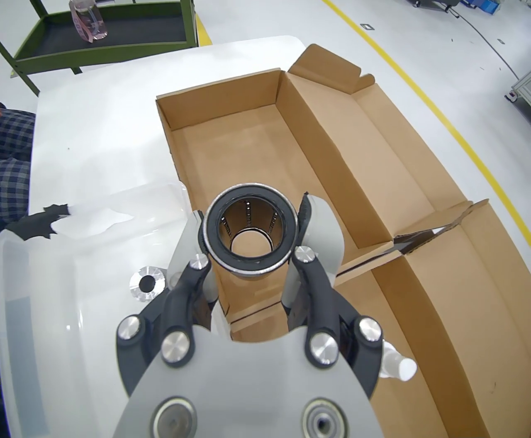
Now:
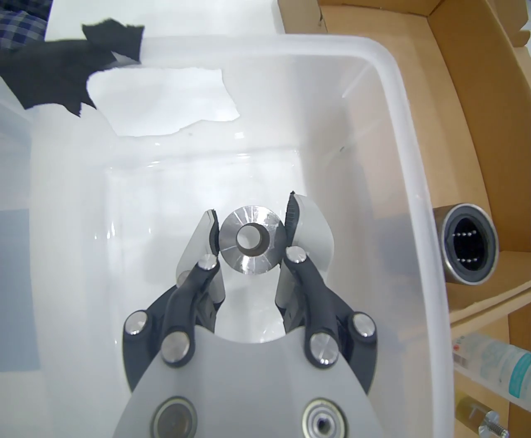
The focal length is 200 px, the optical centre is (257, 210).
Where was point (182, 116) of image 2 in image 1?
[103, 225]
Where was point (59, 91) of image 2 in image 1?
[39, 231]
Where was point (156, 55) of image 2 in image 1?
[76, 210]
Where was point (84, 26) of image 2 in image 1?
[44, 208]
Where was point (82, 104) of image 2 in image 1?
[50, 234]
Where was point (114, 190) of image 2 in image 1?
[78, 270]
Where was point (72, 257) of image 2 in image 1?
[56, 315]
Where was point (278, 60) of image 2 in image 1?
[131, 197]
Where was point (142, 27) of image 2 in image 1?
[66, 204]
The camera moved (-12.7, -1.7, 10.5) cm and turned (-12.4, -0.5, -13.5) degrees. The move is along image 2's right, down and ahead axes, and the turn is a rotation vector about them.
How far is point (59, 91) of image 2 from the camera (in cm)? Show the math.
Match in image 1: (39, 231)
Lens distortion: too large to triangulate
Depth by eye ≈ 8.6 cm
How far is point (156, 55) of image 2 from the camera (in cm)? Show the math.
Match in image 1: (76, 210)
Lens distortion: too large to triangulate
Depth by eye ≈ 8.0 cm
